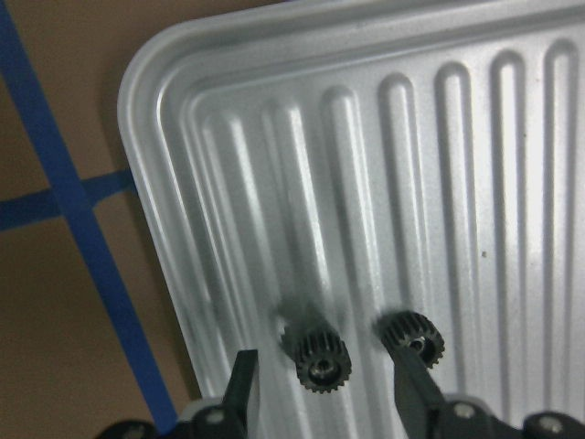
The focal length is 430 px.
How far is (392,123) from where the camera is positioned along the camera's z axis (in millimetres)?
148

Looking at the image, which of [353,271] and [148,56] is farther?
[353,271]

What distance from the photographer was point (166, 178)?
0.465 feet

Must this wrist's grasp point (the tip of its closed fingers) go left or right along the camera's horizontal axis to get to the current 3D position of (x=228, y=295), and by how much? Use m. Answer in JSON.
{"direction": "left", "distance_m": 0.037}

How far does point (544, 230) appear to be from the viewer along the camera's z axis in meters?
0.167

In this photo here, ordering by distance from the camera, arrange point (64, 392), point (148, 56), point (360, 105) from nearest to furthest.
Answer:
point (148, 56), point (360, 105), point (64, 392)

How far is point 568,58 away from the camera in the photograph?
14.8 centimetres

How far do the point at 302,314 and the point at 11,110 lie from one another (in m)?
0.122

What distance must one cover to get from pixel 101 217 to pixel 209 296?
0.155ft

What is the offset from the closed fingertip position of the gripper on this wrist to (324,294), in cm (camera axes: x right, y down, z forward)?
(0.0, -2.8, 0.5)

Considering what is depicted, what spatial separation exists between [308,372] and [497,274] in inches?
3.34

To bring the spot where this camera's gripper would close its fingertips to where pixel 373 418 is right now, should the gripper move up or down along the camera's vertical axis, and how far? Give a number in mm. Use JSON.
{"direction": "down", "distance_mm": 29}

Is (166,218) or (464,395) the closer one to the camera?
(166,218)

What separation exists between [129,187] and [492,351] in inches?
6.33

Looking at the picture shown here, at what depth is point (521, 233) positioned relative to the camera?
0.167 metres

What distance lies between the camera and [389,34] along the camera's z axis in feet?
0.456

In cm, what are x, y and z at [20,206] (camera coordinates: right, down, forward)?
(-9.2, -0.4, 14.3)

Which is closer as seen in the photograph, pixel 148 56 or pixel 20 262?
pixel 148 56

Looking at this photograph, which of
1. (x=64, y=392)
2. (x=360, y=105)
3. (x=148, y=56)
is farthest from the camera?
(x=64, y=392)

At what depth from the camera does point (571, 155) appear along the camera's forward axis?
6.26 inches

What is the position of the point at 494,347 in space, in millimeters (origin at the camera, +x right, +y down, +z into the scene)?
(85, 54, 181)

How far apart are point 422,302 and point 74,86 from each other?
0.147 m

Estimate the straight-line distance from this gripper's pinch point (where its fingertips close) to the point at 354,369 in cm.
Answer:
2.2

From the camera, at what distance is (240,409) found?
11.7 cm

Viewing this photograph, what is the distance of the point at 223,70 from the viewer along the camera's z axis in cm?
13.7

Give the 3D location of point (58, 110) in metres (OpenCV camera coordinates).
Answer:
(-0.075, -0.035, 0.136)

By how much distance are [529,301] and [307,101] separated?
0.124 m
